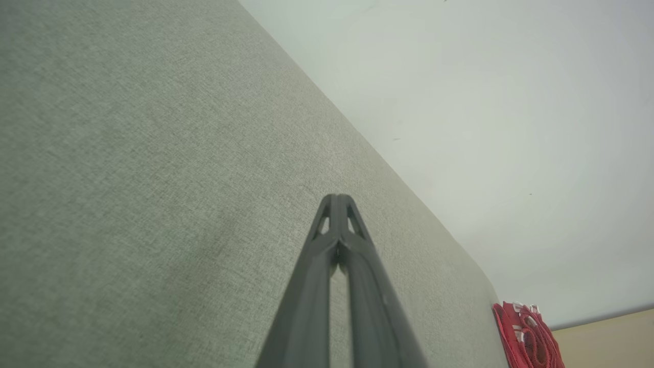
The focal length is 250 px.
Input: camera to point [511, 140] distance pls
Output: 0.605 m
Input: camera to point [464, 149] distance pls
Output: 0.633 m
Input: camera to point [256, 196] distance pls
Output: 0.188 m
